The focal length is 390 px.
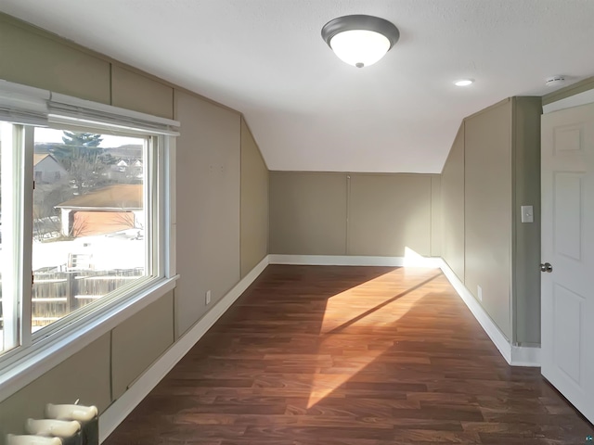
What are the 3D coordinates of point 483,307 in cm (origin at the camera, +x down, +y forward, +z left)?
(81, 368, -178)

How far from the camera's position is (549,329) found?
8.57 ft

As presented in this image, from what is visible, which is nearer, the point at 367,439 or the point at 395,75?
the point at 367,439

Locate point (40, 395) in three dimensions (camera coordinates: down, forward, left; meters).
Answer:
(0.76, 1.68, 1.12)

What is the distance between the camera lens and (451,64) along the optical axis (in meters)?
2.34

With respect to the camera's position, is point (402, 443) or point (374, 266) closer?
point (402, 443)

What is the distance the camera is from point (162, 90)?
2.71m

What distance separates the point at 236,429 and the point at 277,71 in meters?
2.24

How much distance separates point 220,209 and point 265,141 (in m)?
1.70

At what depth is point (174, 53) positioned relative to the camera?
2.14 m

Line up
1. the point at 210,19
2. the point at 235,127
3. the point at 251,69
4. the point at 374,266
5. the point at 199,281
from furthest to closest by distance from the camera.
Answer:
the point at 374,266 → the point at 235,127 → the point at 199,281 → the point at 251,69 → the point at 210,19

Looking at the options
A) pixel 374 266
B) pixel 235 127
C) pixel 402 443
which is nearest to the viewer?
pixel 402 443

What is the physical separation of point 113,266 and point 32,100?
1158mm

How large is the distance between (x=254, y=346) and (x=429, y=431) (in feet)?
5.09

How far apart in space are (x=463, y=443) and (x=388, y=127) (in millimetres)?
3364

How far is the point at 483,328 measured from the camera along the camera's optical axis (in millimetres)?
3586

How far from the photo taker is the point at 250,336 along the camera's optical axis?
11.3 feet

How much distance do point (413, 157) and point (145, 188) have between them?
12.9ft

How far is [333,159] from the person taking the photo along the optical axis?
573cm

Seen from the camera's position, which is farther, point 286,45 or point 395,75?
point 395,75

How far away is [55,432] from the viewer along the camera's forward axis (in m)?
1.56

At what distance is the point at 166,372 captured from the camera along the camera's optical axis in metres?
2.77

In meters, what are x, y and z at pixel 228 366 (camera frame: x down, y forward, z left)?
(1.08, 2.88, 0.51)
